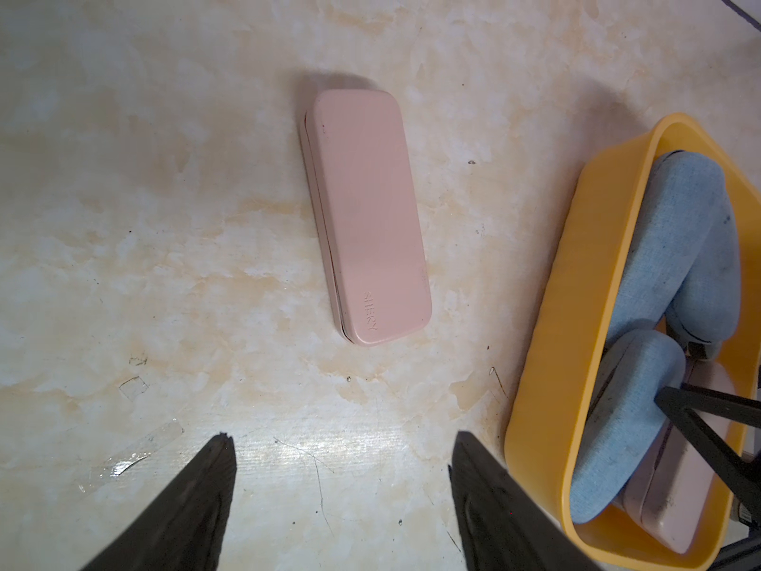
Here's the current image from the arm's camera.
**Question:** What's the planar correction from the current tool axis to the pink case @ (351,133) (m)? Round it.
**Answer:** Aligning the claw with the pink case @ (351,133) in the end effector's frame takes 0.01 metres to the right and 0.07 metres up.

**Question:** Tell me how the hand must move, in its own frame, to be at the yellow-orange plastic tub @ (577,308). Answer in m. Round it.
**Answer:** It's 0.20 metres to the right, 0.05 metres down and 0.16 metres forward.

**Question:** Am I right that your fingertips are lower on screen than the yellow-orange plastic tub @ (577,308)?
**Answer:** Yes.

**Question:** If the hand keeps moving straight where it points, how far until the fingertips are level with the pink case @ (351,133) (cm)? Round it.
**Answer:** 16 centimetres along the approach axis.

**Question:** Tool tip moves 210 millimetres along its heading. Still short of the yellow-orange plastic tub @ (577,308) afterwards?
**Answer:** No

